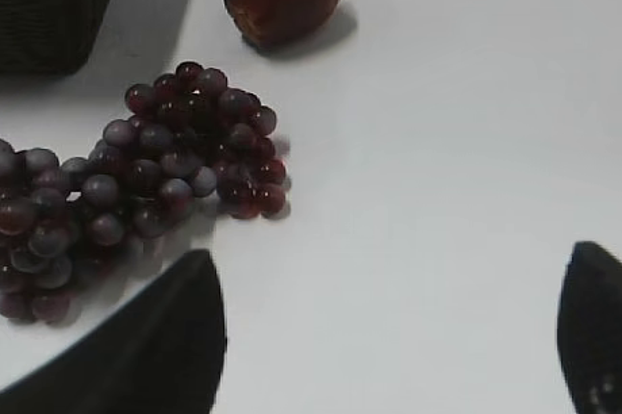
### Would a move to the left bring the gripper in line with the basket located at 35,11?
[A] No
[B] Yes
[B]

### Find the depth of the basket located at 35,11.
[A] 200 mm
[B] 397 mm
[B]

